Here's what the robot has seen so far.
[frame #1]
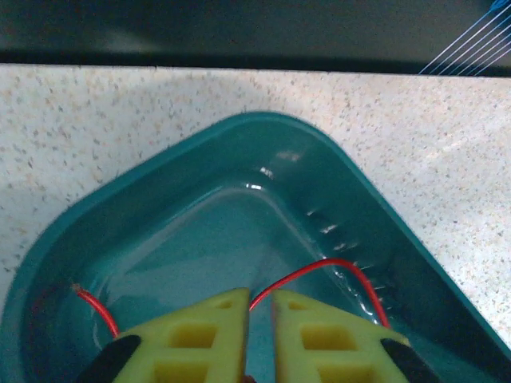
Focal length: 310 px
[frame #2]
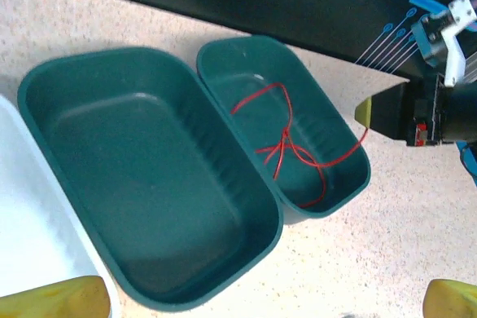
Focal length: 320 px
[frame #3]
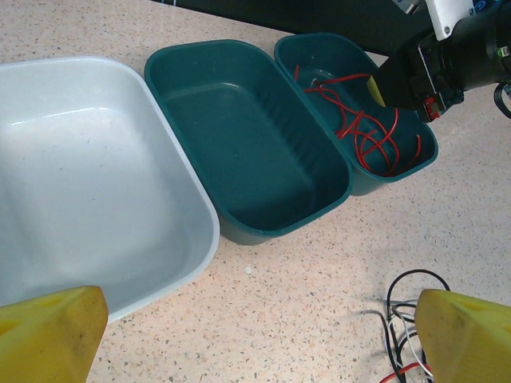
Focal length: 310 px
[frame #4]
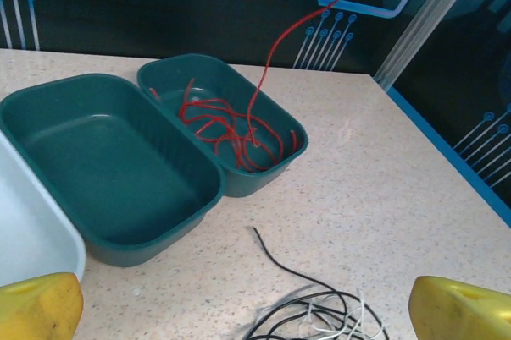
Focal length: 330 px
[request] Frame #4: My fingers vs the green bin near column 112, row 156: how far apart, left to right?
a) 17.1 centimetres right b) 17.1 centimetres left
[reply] b
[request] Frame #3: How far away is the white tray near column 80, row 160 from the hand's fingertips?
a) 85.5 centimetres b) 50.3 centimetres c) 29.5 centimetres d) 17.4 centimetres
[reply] c
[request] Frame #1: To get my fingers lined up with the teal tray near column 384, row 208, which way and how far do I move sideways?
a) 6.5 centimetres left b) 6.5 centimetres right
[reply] b
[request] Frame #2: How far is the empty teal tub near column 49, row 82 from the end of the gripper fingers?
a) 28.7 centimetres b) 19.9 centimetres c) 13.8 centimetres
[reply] a
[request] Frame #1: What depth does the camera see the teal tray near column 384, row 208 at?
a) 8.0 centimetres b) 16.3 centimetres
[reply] b
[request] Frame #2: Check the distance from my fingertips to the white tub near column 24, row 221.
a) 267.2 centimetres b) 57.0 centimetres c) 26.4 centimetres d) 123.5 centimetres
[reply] c
